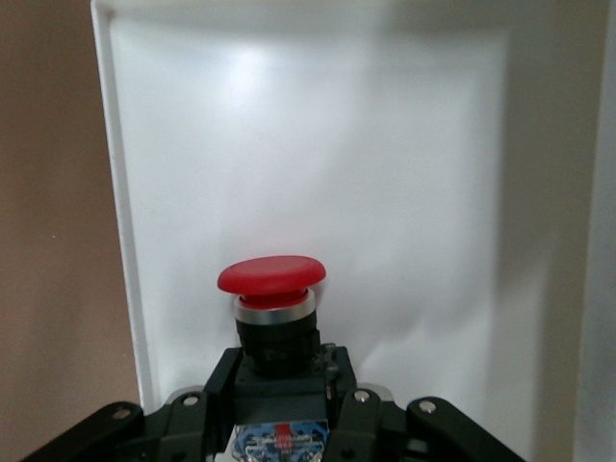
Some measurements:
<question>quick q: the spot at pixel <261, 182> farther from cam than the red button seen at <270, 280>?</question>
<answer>yes</answer>
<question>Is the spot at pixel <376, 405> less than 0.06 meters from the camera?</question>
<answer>no</answer>
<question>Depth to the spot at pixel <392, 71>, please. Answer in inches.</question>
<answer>7.2 inches</answer>
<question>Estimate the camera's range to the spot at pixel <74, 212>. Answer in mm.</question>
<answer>303 millimeters</answer>
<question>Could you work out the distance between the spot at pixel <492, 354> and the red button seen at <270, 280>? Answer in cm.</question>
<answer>14.7 centimeters</answer>
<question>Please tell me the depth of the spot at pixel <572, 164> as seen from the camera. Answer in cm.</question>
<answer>19.1 centimeters</answer>
